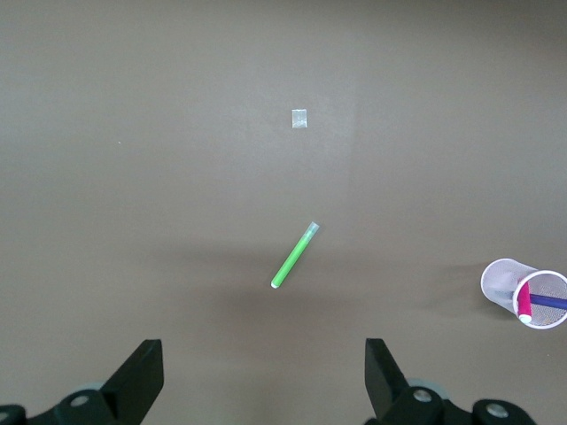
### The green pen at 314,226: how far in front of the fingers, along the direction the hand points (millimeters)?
418 millimeters.

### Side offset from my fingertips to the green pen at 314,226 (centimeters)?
Right by 5.6 centimeters.

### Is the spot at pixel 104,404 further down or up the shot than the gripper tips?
Down.

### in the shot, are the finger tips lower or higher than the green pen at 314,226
Lower.

